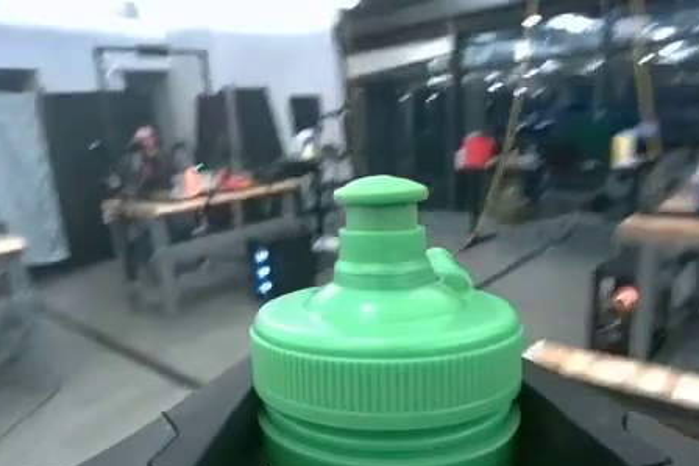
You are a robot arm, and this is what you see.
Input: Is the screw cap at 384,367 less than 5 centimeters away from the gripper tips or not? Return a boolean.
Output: true
